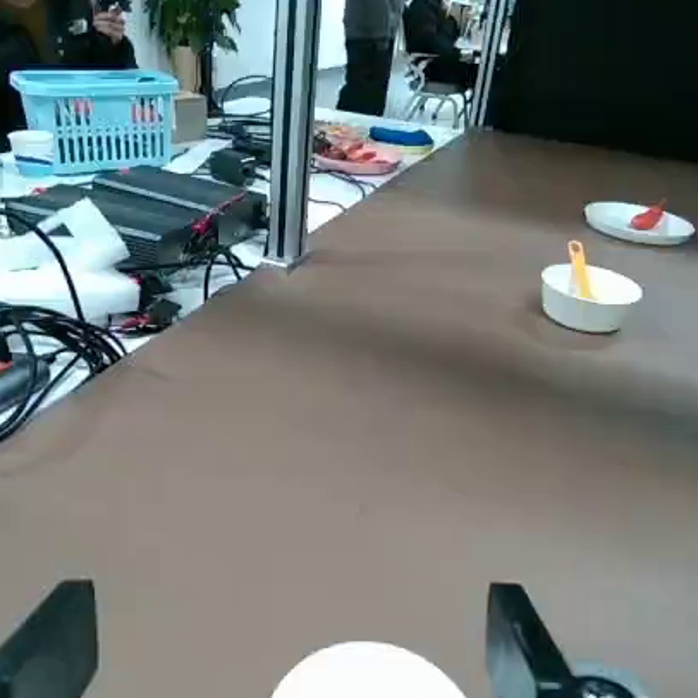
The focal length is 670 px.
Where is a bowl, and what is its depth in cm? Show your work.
Location: (616, 293)
Endpoints: (541, 294), (633, 304)
Size in pixels = sqrt((633 - 541)**2 + (304 - 294)**2) = 93 px
Physical size ~ 10.5 cm
Distance from the camera = focal length * physical size / size in pixels = 670 * 10.5 / 93 = 75.6 cm
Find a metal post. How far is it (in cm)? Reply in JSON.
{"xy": [291, 181], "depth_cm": 85.0}
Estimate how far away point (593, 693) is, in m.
0.096
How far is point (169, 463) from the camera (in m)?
0.535
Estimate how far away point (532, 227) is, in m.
1.128
